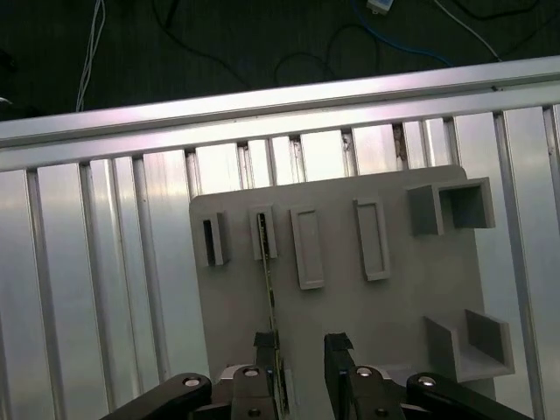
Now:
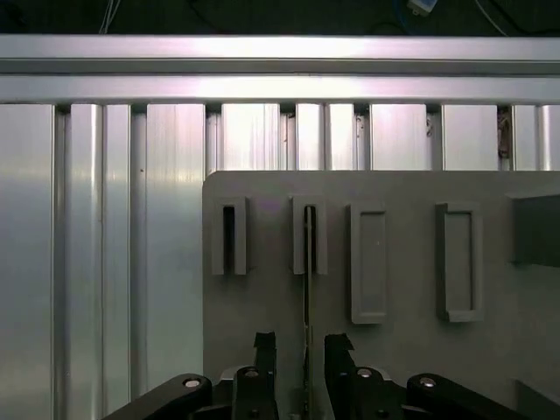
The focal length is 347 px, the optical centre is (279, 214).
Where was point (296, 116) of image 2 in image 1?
[249, 149]
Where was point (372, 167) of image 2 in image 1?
[306, 179]
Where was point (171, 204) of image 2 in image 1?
[168, 222]
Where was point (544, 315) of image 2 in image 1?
[438, 268]
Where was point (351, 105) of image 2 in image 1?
[287, 137]
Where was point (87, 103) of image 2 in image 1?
[100, 159]
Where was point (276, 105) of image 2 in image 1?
[234, 143]
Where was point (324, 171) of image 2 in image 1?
[270, 186]
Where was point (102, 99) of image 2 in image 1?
[110, 154]
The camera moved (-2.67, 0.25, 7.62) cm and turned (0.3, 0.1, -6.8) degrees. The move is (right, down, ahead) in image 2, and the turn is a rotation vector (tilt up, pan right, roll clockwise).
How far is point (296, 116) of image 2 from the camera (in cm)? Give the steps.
Match in image 1: (249, 149)
Lens distortion: small
Without the rotation = (249, 149) rotated by (-0.3, -0.1, 6.8) degrees = (256, 148)
Shift in x = 256 - 296 = -40 px
Pixels from centre = 256 - 279 = -23 px
Depth = (focal length × move right - pixels from centre × move ahead) / shift = (347 × (-2.67) - (-23) × 7.62) / (-40) = (-926.49 - (-175.26)) / (-40) = -751.23 / (-40) = 18.8 cm
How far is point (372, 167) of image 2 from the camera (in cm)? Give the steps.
Match in image 1: (306, 179)
Lens distortion: small
Without the rotation = (306, 179) rotated by (-0.3, -0.1, 6.8) degrees = (309, 184)
Shift in x = 309 - 372 = -63 px
Pixels from centre = 309 - 279 = 30 px
Depth = (focal length × move right - pixels from centre × move ahead) / shift = (347 × (-2.67) - 30 × 7.62) / (-63) = (-926.49 - 228.6) / (-63) = -1155.09 / (-63) = 18.3 cm
